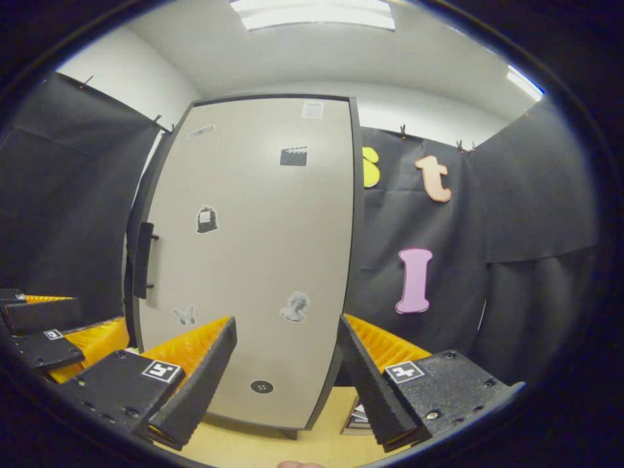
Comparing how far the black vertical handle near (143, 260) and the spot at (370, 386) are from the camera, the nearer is the spot at (370, 386).
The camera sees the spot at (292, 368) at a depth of 25 centimetres.
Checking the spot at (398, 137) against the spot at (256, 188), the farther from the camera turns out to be the spot at (398, 137).
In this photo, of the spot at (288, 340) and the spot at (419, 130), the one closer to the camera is the spot at (288, 340).
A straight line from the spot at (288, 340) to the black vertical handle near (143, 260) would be 27 centimetres long.
